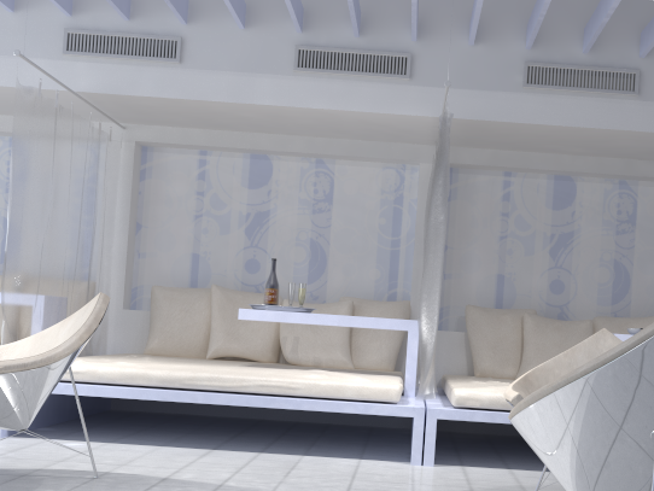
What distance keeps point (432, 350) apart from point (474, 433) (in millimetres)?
2029

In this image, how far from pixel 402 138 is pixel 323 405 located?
8.28 ft

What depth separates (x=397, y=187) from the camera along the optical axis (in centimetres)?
775

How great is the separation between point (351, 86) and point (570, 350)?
8.34 ft

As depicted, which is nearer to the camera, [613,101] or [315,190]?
[613,101]

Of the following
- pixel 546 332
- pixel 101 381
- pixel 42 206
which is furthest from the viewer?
pixel 546 332

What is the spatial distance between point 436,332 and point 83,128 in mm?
2713

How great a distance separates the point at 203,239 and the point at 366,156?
1.32 meters

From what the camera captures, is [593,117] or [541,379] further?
[593,117]

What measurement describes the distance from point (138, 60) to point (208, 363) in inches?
74.5

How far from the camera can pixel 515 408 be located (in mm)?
2866

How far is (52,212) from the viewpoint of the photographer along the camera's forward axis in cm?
637

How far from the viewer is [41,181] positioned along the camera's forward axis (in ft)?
20.4

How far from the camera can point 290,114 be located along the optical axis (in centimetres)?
687

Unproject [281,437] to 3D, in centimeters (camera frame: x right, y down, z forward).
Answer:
(-27, 115, 639)

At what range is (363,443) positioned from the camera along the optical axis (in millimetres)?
6314

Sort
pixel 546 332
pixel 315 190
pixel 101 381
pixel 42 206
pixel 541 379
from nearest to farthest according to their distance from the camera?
pixel 541 379, pixel 101 381, pixel 42 206, pixel 546 332, pixel 315 190

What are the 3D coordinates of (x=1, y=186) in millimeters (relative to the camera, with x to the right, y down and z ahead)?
(-2316, -414, 7980)

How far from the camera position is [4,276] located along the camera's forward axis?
5660mm

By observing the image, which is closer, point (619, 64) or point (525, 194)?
point (619, 64)

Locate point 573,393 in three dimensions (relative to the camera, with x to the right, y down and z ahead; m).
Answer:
(0.63, 0.38, 2.66)

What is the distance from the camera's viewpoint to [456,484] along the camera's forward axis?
4800 mm

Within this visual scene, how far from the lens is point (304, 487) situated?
4459 mm
